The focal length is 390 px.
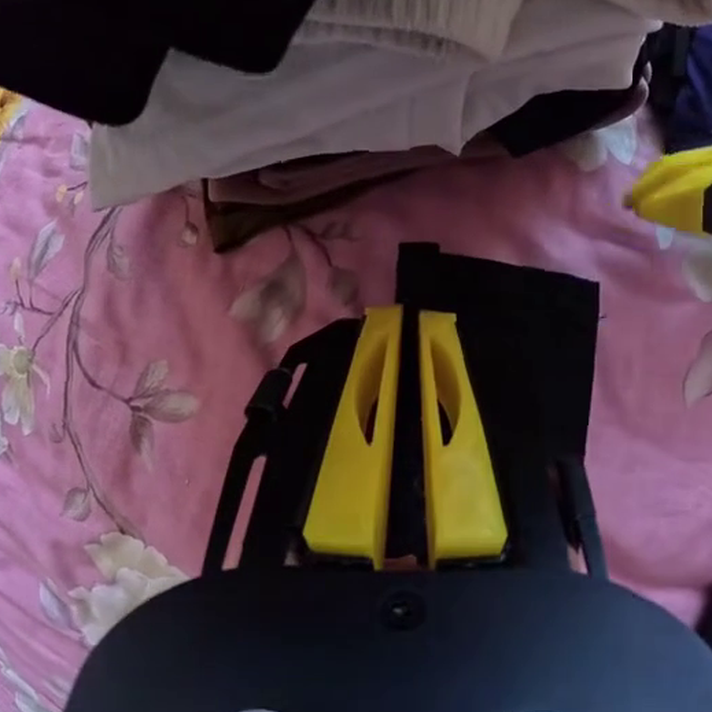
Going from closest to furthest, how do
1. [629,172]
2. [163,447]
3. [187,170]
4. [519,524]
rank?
[519,524], [187,170], [629,172], [163,447]

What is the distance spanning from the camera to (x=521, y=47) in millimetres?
85

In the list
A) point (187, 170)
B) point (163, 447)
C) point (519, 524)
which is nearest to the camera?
point (519, 524)

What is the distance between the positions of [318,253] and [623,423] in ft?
0.655

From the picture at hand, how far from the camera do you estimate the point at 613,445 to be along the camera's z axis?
0.584 feet

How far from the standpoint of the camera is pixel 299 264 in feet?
0.732

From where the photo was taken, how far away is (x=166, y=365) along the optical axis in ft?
0.770

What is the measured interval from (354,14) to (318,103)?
0.152 feet

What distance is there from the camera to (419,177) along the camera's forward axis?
0.210 metres

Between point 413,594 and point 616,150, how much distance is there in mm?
259

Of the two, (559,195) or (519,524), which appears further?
(559,195)

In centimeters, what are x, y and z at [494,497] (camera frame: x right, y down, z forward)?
(2.6, 2.8, 6.9)

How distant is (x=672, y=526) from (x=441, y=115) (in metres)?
0.253

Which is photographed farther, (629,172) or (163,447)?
(163,447)

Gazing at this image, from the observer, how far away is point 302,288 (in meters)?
0.222

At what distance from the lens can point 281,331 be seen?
223 mm

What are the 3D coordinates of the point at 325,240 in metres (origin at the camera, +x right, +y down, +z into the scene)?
(-0.019, -0.067, 0.221)

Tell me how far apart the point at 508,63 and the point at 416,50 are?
0.035 meters

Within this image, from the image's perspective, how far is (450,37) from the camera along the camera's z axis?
7.4 centimetres

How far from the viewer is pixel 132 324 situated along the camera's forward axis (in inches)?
9.38

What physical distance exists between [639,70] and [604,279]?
11.4cm

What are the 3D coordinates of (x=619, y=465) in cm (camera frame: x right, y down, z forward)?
(14.1, 6.5, 17.7)
